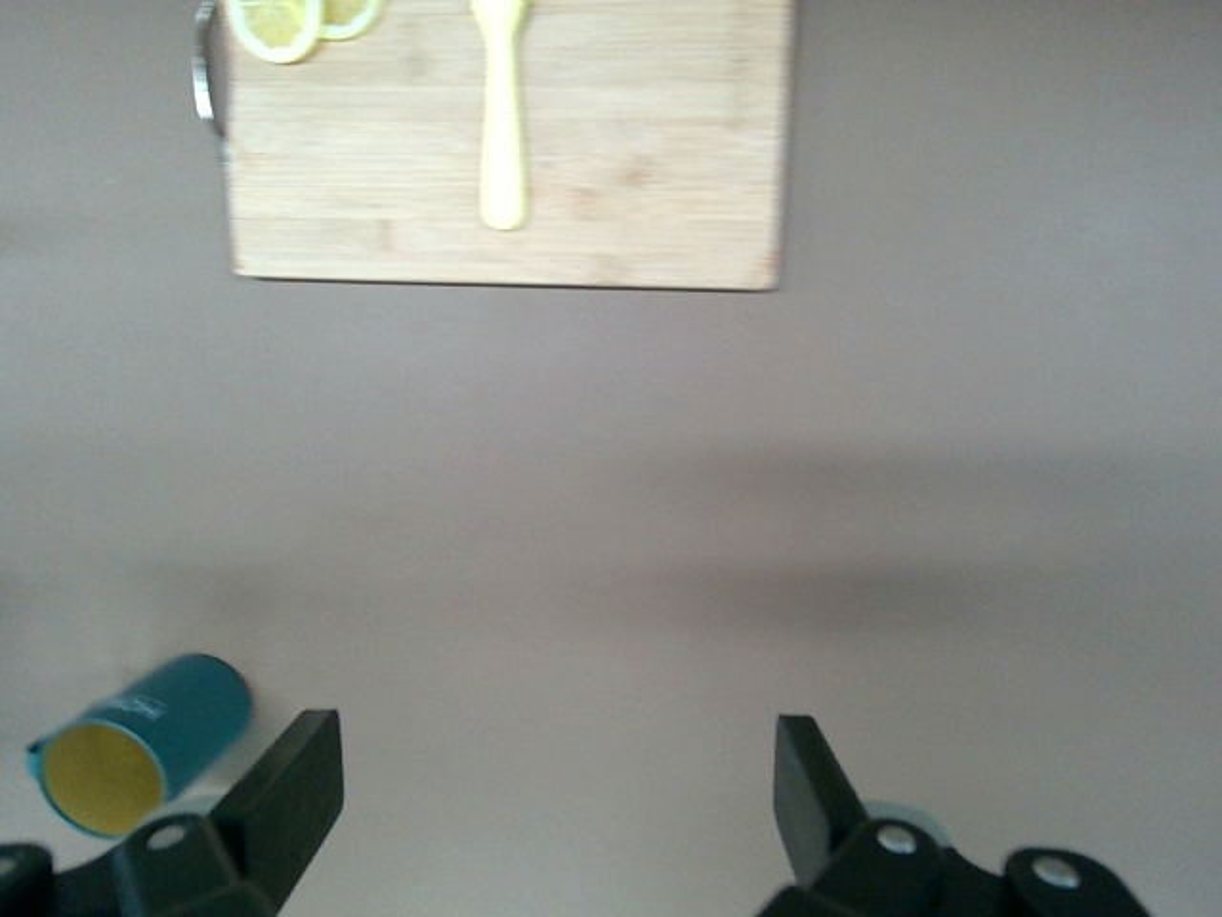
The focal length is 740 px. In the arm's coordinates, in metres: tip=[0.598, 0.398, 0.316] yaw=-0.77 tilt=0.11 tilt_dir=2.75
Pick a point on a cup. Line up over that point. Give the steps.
Cup: at (117, 763)
Spot straight below the gripper: (645, 478)
Error right in the image ≈ -0.312 m
Error up in the image ≈ -0.161 m
Image right, in the arm's axes = (cos(yaw), sin(yaw)) = (cos(-0.77), sin(-0.77)) = (0.718, -0.696)
Image up, in the arm's axes = (-sin(yaw), cos(yaw)) = (0.696, 0.718)
Move = error right × image right + error up × image up = -0.312 × (0.718, -0.696) + (-0.161) × (0.696, 0.718) = (-0.336, 0.102) m
New position = tip + move = (0.598, 0.398) + (-0.336, 0.102) = (0.262, 0.500) m
Length of the move = √((-0.336)² + 0.102²) = 0.351 m
Lined up already (within 0.02 m)? 0.351 ≥ 0.02, so no
